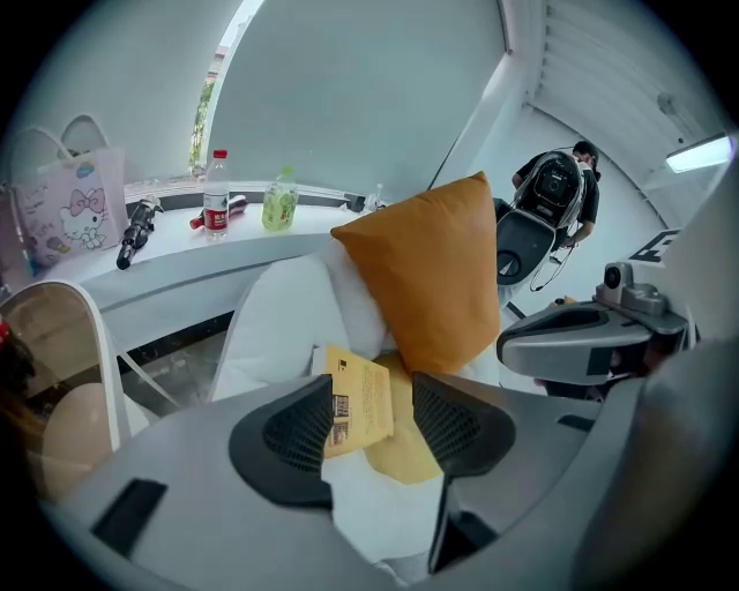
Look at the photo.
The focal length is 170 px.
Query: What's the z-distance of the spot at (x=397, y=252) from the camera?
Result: 0.308 meters
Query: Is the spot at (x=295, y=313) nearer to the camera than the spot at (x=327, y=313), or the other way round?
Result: the spot at (x=295, y=313)
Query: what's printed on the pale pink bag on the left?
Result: a hello kitty cartoon with a pink bow
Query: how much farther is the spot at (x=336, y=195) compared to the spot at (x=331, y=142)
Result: 0.309 meters
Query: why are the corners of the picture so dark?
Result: it looks like a fisheye lens, which leaves the corners black outside its round view.
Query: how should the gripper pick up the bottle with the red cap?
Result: grip it gently around the middle and keep it upright so the plastic doesn't get crushed.
